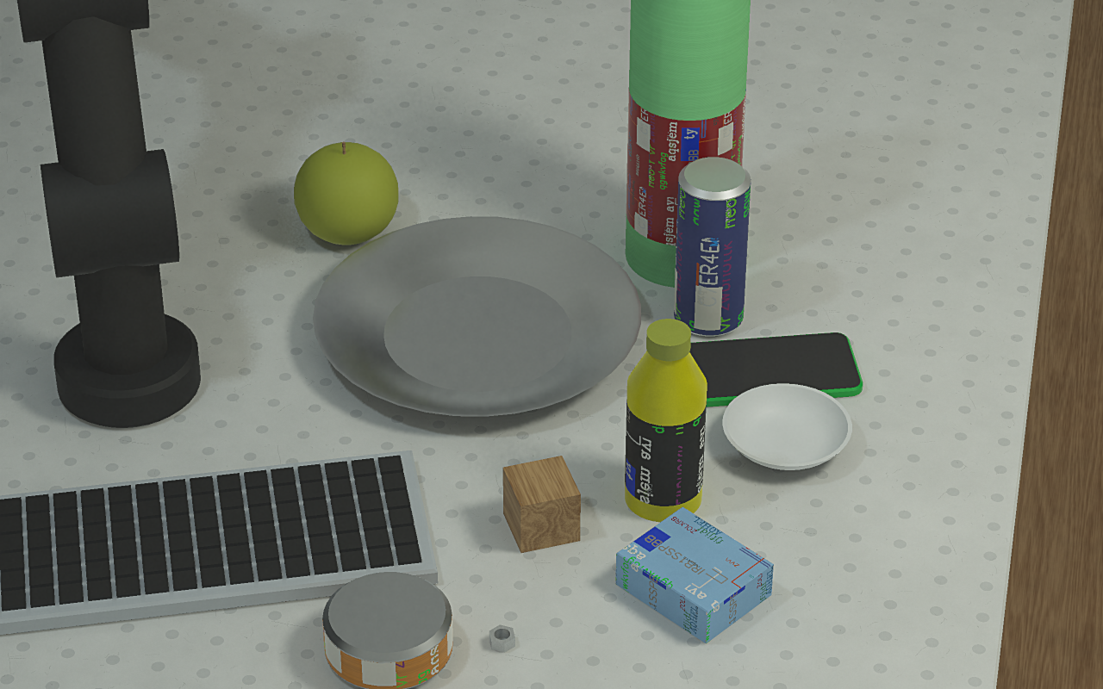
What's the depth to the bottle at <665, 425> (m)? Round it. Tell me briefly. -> The depth is 2.0 m.
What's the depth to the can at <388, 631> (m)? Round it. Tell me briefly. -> The depth is 1.9 m.
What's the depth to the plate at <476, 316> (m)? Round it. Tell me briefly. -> The depth is 2.2 m.
